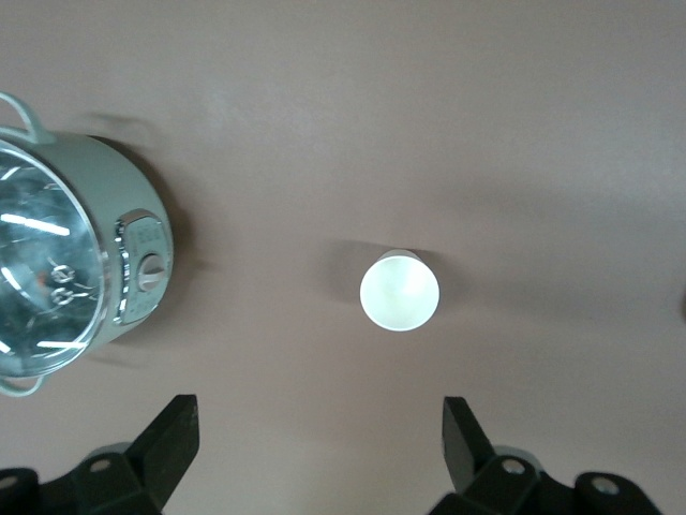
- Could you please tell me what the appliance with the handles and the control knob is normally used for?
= Cooking or heating food
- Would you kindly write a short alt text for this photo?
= A pale green appliance and a small white cup-like object sit on a plain surface, with two dark gripper fingers below.
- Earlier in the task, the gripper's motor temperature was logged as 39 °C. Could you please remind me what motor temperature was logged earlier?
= The logged motor temperature was 39 °C.
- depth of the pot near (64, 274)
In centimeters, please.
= 46.3
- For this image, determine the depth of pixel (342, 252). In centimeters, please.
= 49.0
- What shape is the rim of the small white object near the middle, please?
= Its rim is round.
